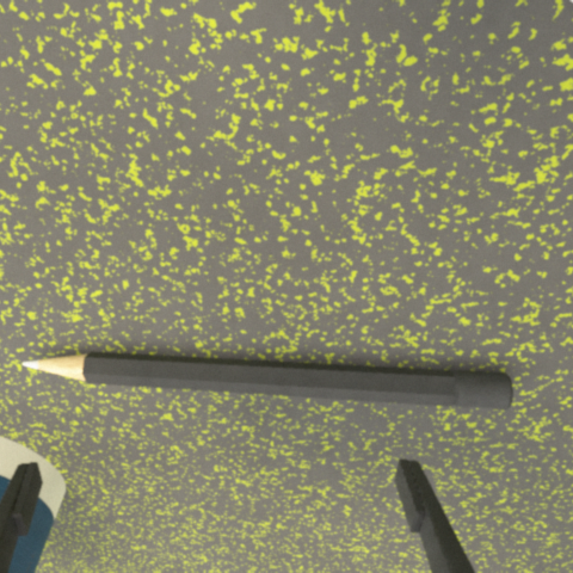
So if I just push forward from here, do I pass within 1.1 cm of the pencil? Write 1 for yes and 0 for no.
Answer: 0
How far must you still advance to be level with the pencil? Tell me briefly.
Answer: Something like 3.9 cm.
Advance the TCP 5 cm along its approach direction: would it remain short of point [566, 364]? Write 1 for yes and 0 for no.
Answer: 0
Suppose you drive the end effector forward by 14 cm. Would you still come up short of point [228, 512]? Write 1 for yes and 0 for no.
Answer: 0
